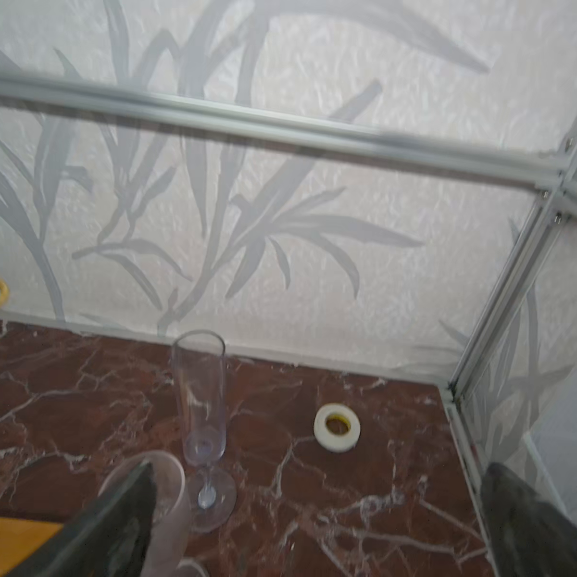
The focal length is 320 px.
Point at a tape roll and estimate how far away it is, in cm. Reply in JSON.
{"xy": [333, 411], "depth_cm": 53.1}
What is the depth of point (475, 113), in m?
0.431
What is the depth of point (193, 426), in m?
0.311
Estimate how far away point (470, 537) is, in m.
0.421
